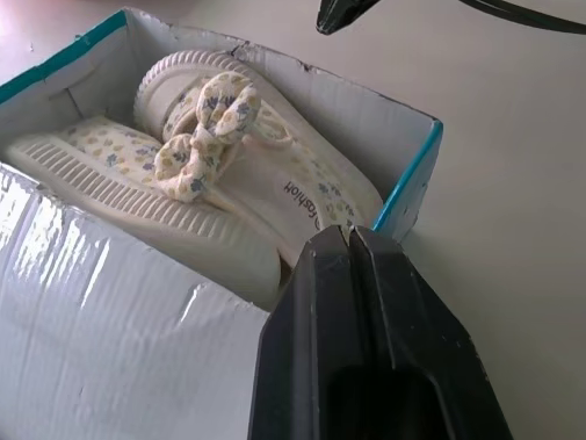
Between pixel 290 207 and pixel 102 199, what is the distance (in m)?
0.088

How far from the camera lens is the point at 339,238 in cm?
8.1

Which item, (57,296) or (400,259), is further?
(57,296)

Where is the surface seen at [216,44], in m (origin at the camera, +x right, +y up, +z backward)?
(-0.044, 0.102, -0.265)

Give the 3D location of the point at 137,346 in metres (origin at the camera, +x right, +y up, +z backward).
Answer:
(-0.059, -0.048, -0.174)

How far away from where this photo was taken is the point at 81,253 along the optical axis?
0.601 feet

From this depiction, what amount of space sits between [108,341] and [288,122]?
13.5cm

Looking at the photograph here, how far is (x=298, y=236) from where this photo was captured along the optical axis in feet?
0.713

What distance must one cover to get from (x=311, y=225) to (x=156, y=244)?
7.0cm

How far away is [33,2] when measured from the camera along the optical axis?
45.2cm

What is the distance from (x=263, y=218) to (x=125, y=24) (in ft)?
0.546

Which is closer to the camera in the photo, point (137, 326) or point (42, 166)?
point (137, 326)

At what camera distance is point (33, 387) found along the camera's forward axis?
7.80 inches

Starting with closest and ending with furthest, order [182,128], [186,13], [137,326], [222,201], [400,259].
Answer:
[400,259] < [137,326] < [222,201] < [182,128] < [186,13]

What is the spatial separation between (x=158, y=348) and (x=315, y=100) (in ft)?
0.497

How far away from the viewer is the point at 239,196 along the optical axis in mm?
215

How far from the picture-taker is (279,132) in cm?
22.6

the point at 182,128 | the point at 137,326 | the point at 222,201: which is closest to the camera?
the point at 137,326

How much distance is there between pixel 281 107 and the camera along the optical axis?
0.245 meters

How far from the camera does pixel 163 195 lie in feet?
0.692

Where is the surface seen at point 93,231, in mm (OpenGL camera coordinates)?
(-79, -5, -182)

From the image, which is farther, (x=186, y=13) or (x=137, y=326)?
(x=186, y=13)

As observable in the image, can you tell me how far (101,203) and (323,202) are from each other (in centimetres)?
10.3
